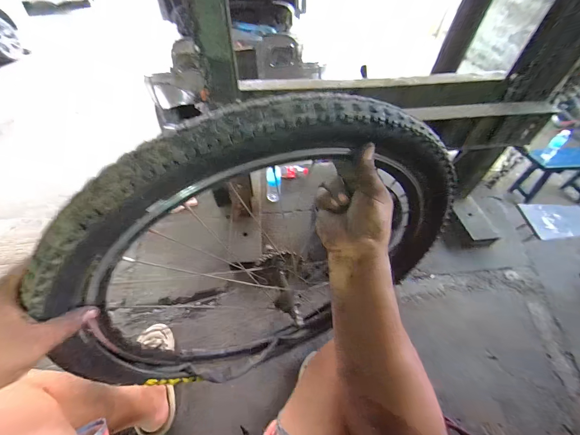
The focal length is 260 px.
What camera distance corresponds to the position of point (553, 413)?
2.430ft

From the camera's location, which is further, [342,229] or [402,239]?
[402,239]

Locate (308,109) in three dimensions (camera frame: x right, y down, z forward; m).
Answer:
(0.017, -0.097, 0.233)

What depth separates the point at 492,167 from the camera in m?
1.047

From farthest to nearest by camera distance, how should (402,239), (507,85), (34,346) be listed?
(507,85) → (402,239) → (34,346)

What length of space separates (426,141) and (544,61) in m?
0.877

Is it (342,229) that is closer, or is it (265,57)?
(342,229)

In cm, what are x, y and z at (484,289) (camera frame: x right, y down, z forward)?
(74.2, 27.7, 98.9)

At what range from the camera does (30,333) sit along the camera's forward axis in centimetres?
26.0

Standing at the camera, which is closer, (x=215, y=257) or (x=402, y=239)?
(x=402, y=239)

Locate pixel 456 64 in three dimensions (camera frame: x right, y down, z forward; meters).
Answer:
(0.866, -0.794, 1.346)

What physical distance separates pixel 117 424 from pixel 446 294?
3.508ft

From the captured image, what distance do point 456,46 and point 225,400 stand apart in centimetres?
181.4

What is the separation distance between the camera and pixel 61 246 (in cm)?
22.8

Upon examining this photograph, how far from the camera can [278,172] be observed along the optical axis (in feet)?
3.800

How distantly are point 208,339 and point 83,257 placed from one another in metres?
0.728

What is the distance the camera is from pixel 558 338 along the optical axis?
33.30 inches

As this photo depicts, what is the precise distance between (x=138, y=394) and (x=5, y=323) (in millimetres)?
556

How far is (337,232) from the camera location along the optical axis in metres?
0.298

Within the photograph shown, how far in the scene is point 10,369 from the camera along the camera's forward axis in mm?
250

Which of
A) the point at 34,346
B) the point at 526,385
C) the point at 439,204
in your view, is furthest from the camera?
the point at 526,385

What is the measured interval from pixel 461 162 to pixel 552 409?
86.6 cm

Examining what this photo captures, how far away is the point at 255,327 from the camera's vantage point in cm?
85.2
